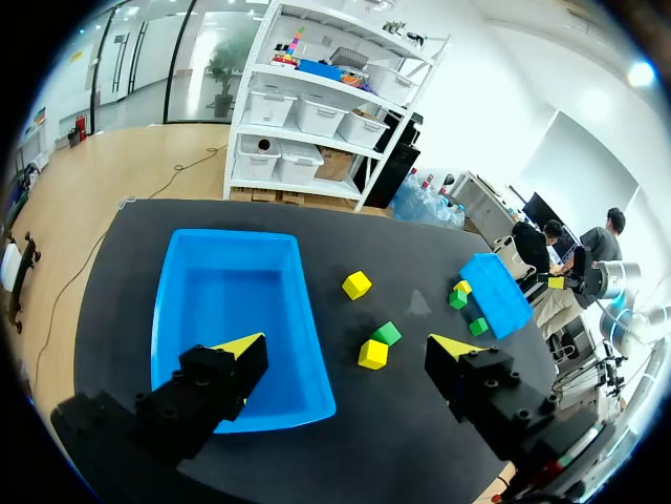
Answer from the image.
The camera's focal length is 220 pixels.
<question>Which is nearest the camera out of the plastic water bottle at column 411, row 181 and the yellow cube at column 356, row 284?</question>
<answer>Closer: the yellow cube</answer>
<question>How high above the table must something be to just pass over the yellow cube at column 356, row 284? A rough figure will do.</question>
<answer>Its top is 31mm up.</answer>
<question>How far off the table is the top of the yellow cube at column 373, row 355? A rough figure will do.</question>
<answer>It reaches 30mm.</answer>
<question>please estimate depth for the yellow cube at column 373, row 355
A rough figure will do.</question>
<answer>Depth: 268mm.</answer>
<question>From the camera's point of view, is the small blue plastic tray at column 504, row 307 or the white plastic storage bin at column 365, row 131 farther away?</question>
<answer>The white plastic storage bin, I'd say.</answer>
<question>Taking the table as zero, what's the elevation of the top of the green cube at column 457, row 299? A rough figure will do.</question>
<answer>Its top is 32mm up.</answer>
